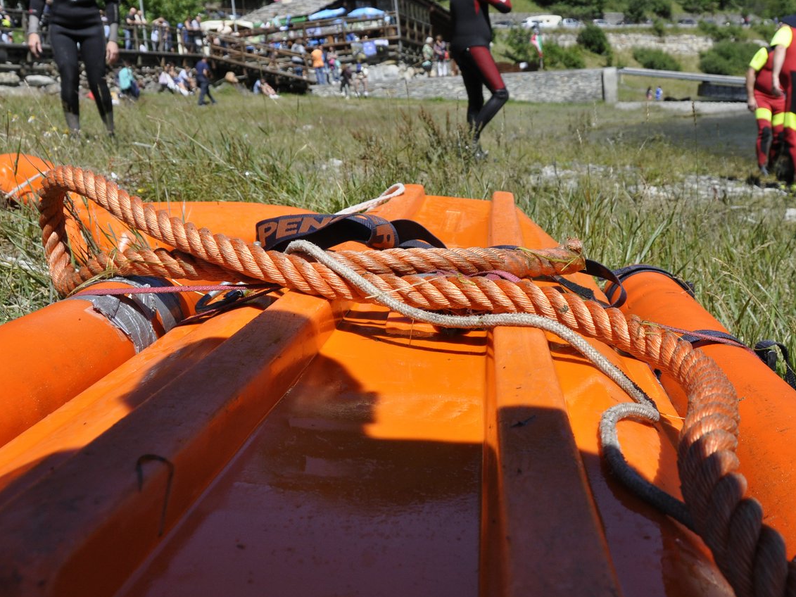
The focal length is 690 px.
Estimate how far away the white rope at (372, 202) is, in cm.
272.8
